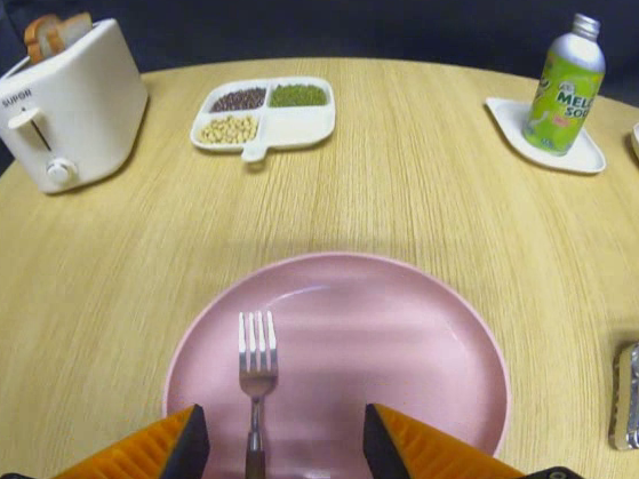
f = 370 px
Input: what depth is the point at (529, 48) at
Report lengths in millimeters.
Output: Approximately 500 mm.
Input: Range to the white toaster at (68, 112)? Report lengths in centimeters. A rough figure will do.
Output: Approximately 28 cm.
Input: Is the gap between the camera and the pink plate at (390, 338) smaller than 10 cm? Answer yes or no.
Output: No.
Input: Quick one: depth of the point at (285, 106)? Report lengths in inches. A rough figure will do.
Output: Approximately 16 in.
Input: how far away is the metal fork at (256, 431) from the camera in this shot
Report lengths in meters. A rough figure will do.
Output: Approximately 0.19 m.
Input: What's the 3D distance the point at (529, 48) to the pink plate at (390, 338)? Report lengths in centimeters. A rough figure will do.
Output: Approximately 63 cm.
